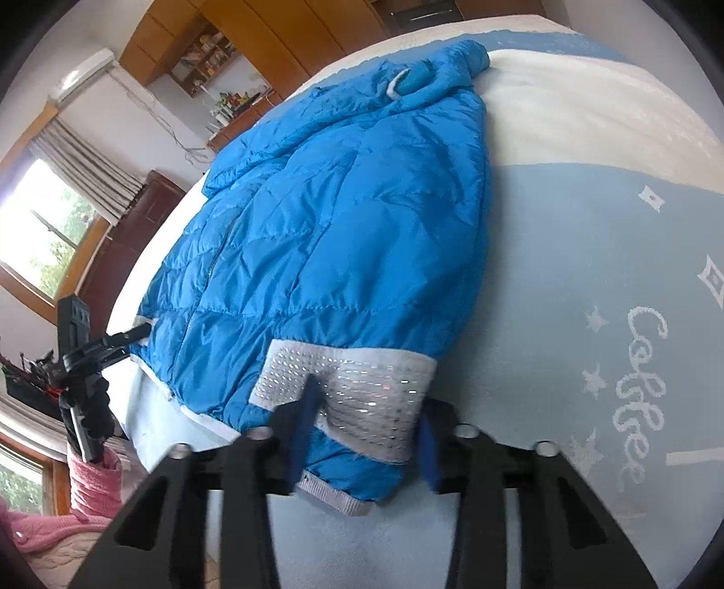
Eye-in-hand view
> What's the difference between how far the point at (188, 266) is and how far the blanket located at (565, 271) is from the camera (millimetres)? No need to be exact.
171 mm
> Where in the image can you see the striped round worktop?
striped round worktop not visible
